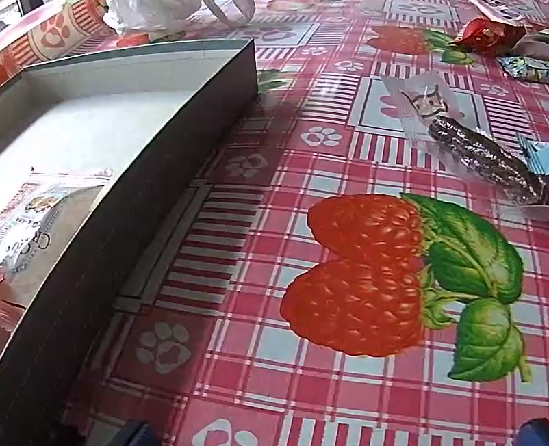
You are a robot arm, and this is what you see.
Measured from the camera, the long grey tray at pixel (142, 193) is 149 mm away.
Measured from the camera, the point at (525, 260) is 135 mm away.
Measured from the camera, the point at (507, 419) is 95 mm away.
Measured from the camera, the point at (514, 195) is 160 mm away.
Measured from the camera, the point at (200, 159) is 189 mm away.
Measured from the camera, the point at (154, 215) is 160 mm away.
